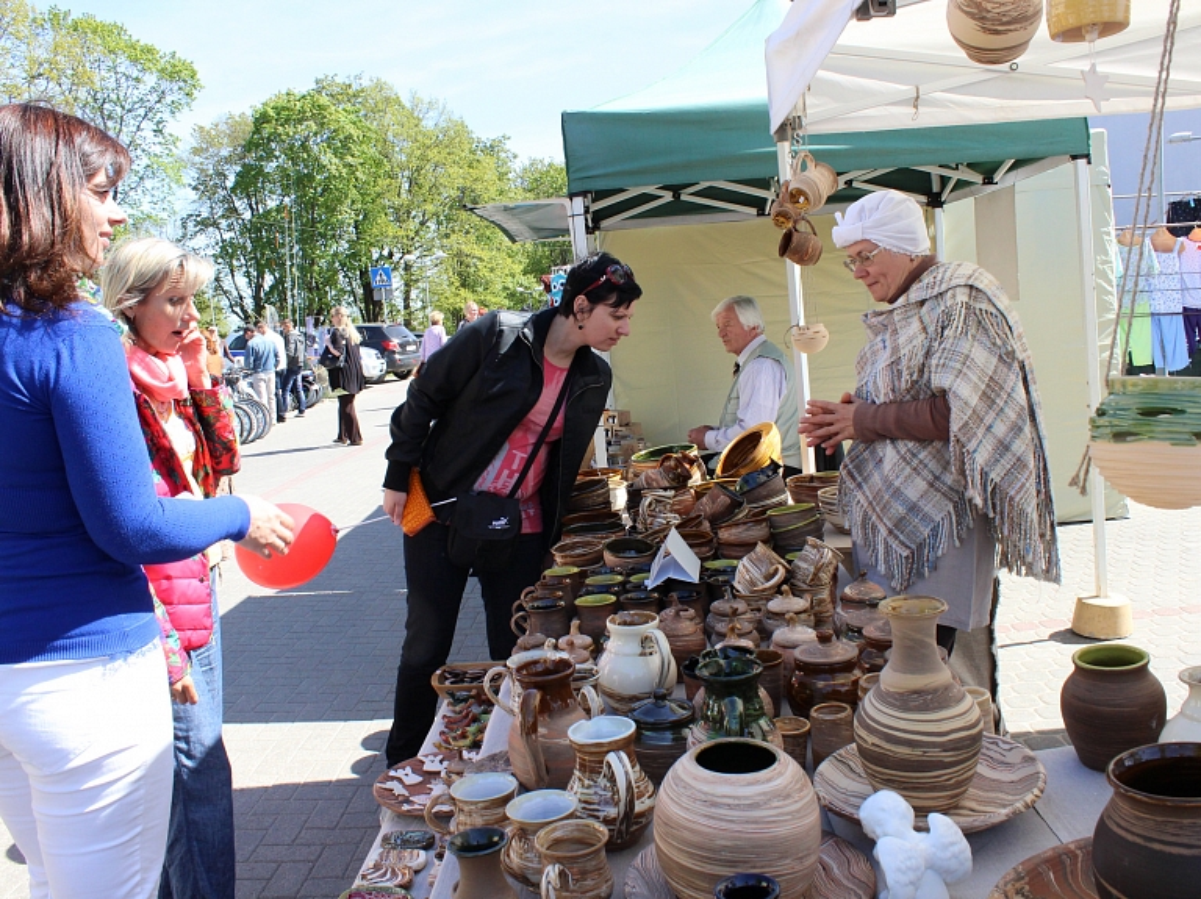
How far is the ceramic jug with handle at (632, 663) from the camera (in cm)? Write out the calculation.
Opposite edges: (625, 611), (625, 714)
Real size ≈ 20.8 cm
Size in the image = 714 - 611 = 103 px
Focal length ≈ 970 px
Depth = focal length × real size / size in the image = 970 × 20.8 / 103 = 195.9 cm
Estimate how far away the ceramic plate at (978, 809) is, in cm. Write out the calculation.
Opposite edges: (817, 793), (1045, 775)
Real size ≈ 37.3 cm
Size in the image = √((1045 - 817)² + (793 - 775)²) = 229 px
Depth = focal length × real size / size in the image = 970 × 37.3 / 229 = 158.0 cm
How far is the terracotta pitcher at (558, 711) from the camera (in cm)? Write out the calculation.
Opposite edges: (556, 651), (548, 788)
Real size ≈ 24.7 cm
Size in the image = √((556 - 548)² + (788 - 651)²) = 137 px
Depth = focal length × real size / size in the image = 970 × 24.7 / 137 = 174.9 cm
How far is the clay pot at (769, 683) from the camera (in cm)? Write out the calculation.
Opposite edges: (767, 649), (776, 717)
Real size ≈ 14.2 cm
Size in the image = √((776 - 767)² + (717 - 649)²) = 69 px
Depth = focal length × real size / size in the image = 970 × 14.2 / 69 = 199.6 cm
